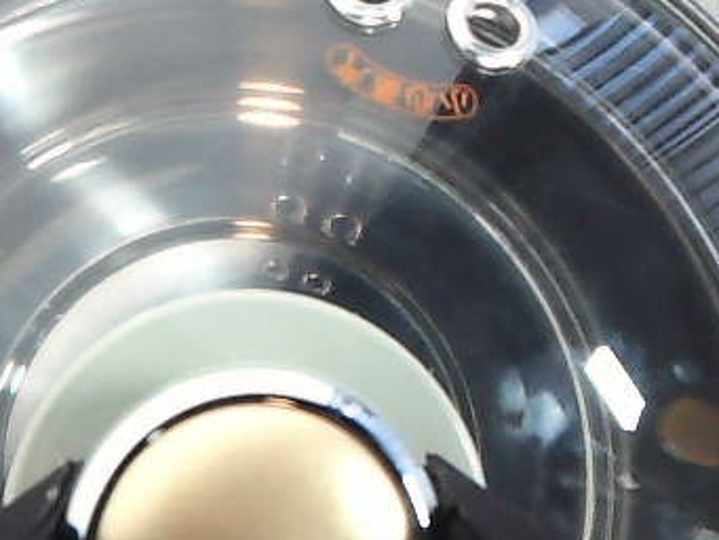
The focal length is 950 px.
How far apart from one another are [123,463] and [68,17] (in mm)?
92

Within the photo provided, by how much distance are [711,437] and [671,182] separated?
0.052 metres

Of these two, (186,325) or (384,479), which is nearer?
(384,479)

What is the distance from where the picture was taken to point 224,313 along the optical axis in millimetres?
143

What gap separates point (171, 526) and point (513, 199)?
0.353 feet

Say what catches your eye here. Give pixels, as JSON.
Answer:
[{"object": "glass lid", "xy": [197, 214]}]

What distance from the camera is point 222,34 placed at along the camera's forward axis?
177 millimetres

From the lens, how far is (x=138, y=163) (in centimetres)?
18.1

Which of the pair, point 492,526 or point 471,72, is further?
point 471,72

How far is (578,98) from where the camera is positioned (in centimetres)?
19.4

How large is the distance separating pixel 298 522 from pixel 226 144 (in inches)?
3.56

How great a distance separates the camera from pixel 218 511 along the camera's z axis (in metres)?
0.112

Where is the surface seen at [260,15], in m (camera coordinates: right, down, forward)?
(-0.019, -0.048, 0.182)

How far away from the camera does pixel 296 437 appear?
115 mm

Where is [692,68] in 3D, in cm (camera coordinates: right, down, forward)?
(6.2, -3.8, 19.0)

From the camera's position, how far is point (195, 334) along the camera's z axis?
14.3 centimetres

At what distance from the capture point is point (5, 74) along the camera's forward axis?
16.7cm
